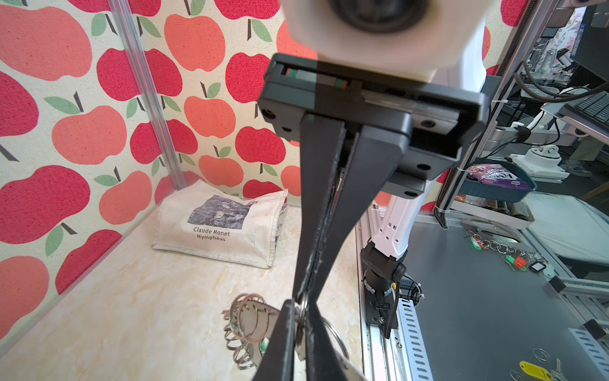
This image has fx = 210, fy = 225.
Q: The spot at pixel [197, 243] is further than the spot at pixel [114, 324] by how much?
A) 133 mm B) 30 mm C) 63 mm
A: A
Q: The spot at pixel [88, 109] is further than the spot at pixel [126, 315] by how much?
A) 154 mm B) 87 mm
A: B
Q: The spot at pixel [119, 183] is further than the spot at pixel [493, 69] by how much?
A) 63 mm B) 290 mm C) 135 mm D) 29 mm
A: C
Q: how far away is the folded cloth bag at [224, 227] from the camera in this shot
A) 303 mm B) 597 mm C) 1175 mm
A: B
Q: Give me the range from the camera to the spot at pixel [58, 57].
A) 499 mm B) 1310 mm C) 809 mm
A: A
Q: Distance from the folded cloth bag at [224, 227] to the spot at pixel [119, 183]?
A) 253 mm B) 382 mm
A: B
